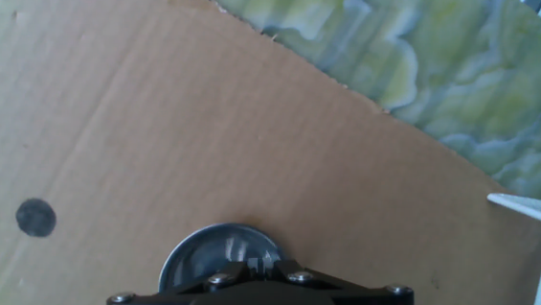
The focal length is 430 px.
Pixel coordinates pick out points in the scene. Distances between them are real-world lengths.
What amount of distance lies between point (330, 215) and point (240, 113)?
8.6 cm

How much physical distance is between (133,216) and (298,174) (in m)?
0.099

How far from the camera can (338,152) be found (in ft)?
0.879

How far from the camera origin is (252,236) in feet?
0.825

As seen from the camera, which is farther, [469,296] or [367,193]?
[469,296]

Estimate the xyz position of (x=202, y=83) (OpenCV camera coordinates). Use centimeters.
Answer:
(-3.8, -3.9, 24.3)

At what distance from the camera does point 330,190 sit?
0.888 feet

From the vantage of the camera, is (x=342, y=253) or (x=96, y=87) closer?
(x=96, y=87)

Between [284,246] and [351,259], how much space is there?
46 millimetres

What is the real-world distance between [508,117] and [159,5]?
23.7 cm

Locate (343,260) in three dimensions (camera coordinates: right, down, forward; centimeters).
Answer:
(4.7, 6.9, 28.0)

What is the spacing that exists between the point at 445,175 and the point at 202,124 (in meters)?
0.163

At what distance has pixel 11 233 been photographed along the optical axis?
0.237 m

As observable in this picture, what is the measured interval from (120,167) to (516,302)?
288mm

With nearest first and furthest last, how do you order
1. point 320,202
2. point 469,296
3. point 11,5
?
point 11,5
point 320,202
point 469,296

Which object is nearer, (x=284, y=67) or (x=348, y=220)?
(x=284, y=67)

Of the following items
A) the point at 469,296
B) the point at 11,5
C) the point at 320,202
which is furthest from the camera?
the point at 469,296

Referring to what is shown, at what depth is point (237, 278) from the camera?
13.3 cm

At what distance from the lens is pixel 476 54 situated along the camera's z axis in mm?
282

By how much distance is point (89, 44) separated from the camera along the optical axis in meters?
0.228

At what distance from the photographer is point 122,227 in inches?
9.76

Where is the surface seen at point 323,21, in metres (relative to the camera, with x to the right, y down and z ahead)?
(0.032, -0.078, 0.259)

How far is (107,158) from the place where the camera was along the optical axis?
0.785ft
